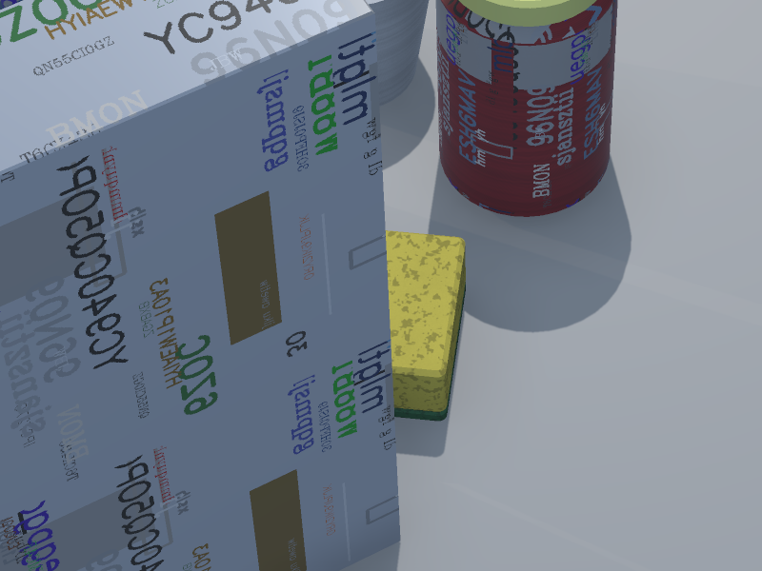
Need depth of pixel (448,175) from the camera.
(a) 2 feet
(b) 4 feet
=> (b) 4 feet
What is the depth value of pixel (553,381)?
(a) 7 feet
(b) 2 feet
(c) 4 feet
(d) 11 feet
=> (c) 4 feet
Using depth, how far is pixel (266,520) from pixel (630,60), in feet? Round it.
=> 1 foot
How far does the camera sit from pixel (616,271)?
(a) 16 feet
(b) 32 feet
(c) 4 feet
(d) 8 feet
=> (c) 4 feet
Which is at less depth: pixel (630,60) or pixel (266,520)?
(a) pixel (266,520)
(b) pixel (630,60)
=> (a) pixel (266,520)
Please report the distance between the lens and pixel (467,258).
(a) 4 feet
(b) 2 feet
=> (a) 4 feet
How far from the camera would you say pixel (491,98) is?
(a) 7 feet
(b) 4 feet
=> (b) 4 feet
